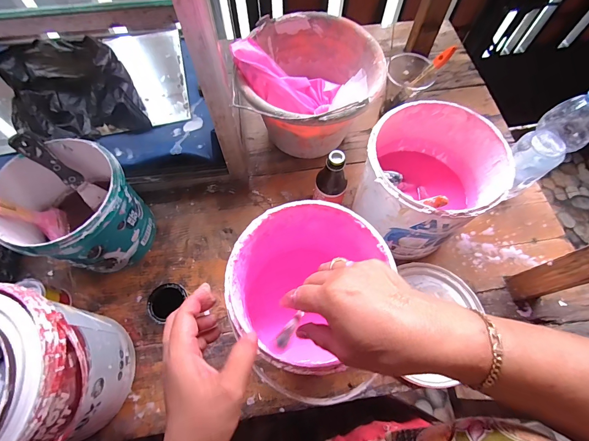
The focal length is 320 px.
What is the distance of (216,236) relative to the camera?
0.554 m

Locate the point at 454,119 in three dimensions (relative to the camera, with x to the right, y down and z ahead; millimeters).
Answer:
(231, -146, 454)

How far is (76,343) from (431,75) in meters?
0.658

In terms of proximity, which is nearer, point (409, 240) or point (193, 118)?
point (409, 240)

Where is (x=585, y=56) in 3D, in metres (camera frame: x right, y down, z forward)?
(1.013, -0.572, 1.099)

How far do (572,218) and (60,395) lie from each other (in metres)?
1.772

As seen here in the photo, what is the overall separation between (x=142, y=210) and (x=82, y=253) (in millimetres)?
109

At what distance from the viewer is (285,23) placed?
1.816ft

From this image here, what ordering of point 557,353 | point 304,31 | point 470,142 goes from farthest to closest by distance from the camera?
point 304,31, point 470,142, point 557,353

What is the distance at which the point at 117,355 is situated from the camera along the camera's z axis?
0.430 metres

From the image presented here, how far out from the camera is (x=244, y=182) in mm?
603

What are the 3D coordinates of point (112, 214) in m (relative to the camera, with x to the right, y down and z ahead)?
(-0.241, -0.008, 0.418)

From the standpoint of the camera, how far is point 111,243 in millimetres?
453

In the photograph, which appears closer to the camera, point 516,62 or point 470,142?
point 470,142

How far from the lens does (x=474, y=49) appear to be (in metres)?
1.022

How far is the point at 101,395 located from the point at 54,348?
0.119 metres

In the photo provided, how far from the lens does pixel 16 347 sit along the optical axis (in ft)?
0.959

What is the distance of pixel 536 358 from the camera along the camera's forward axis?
217 millimetres

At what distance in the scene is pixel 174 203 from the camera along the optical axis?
0.580 metres

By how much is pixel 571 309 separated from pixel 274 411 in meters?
0.490

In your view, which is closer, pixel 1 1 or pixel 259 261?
pixel 259 261

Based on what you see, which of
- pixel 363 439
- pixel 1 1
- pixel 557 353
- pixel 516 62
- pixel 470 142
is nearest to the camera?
pixel 557 353

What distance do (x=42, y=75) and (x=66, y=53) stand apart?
0.059 metres
